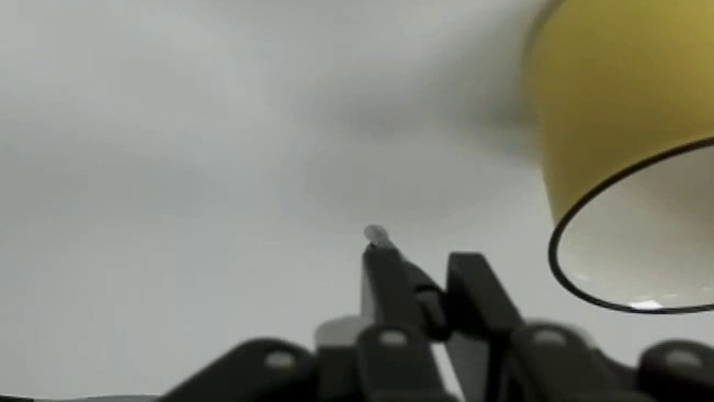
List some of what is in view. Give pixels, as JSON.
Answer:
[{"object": "pen", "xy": [422, 280]}]

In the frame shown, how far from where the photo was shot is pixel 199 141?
13.27 inches

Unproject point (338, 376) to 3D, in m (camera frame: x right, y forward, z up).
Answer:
(-0.003, 0.127, -0.028)

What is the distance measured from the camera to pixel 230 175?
0.357 m

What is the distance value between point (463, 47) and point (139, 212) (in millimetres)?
172

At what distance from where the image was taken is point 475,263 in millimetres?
163

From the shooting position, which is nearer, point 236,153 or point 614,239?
point 614,239

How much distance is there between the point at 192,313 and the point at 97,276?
0.062 meters

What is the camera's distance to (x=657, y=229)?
1.001 ft

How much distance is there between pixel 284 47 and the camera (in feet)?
0.976

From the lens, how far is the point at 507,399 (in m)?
0.132

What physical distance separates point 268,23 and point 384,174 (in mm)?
100

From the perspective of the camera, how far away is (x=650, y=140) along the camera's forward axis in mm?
226

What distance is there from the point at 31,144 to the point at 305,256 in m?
0.147

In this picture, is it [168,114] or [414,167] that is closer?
[168,114]

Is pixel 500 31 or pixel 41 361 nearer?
pixel 500 31

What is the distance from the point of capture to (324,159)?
35.2cm

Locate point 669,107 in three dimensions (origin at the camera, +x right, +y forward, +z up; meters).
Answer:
(0.084, 0.229, 0.026)
